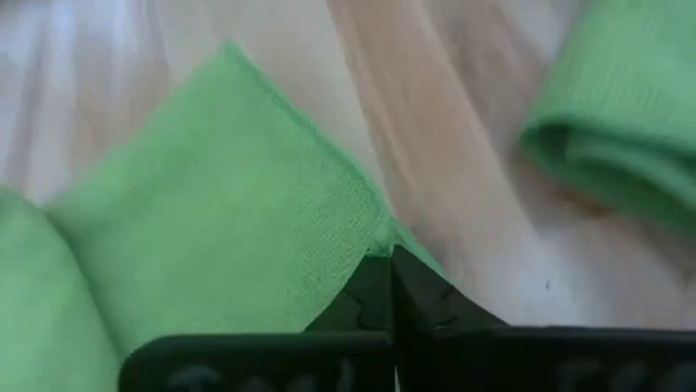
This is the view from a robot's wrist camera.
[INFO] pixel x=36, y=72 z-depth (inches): 9
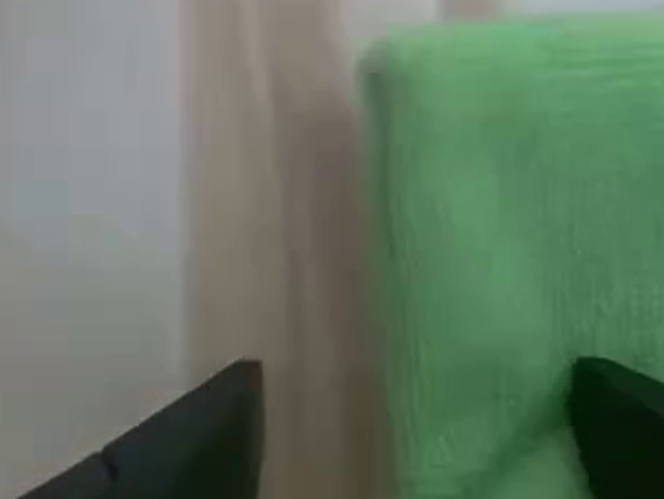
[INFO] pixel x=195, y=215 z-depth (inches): 4
